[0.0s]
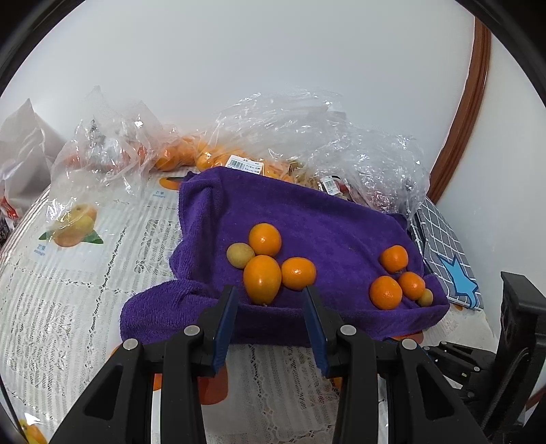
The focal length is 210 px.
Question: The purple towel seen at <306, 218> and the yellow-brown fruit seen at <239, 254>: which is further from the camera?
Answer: The purple towel

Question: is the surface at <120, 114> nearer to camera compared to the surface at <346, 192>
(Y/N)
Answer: Y

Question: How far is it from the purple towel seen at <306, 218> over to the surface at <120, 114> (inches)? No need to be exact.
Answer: ~12 in

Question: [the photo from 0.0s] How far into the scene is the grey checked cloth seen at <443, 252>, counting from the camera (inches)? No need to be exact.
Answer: ~14 in

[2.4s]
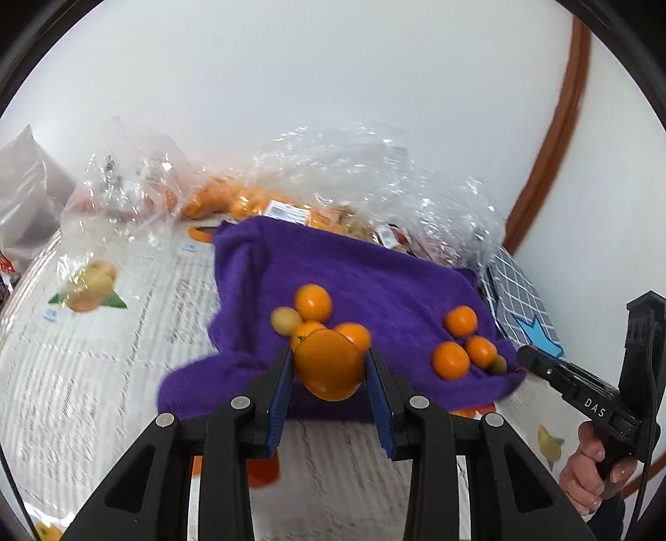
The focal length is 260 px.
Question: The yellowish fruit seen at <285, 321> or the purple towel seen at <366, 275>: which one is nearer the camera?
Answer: The yellowish fruit

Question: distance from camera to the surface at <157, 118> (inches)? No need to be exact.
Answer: ~10 in

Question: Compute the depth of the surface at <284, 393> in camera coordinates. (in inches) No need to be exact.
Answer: ~4 in

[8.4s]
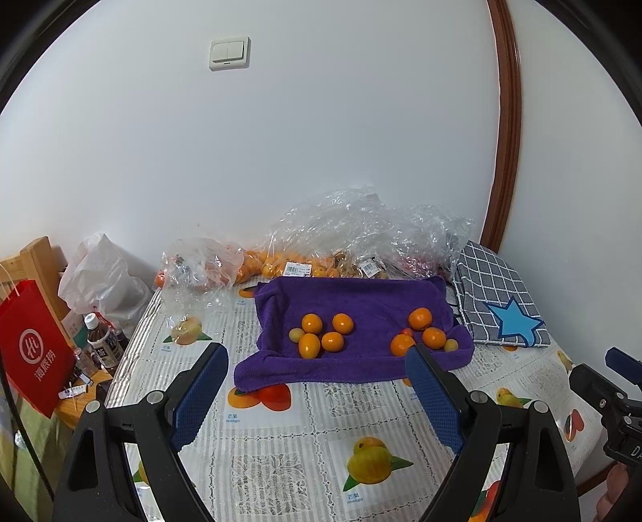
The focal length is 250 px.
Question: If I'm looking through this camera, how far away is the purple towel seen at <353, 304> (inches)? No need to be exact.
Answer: ~18 in

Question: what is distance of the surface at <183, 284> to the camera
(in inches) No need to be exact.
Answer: ~17 in

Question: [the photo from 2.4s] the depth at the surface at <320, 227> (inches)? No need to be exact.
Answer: ~13 in

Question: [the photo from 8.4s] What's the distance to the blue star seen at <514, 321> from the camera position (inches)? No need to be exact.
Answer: ~16 in

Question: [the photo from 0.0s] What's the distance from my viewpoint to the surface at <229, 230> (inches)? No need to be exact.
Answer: ~9 in

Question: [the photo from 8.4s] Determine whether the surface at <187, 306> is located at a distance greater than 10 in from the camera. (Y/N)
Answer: Y

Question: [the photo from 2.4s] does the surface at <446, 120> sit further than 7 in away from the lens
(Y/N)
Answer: Y

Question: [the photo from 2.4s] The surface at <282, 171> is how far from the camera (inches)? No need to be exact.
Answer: ~14 in

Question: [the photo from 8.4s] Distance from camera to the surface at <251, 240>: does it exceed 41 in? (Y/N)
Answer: N

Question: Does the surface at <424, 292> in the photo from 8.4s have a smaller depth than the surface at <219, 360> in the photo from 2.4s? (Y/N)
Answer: N

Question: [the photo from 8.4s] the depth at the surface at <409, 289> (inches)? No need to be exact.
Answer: ~19 in

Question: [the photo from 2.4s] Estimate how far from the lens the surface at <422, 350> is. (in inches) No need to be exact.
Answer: ~10 in

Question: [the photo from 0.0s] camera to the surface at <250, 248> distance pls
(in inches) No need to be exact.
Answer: ~7 in

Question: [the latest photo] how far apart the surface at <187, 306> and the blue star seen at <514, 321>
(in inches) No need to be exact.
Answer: ~26 in

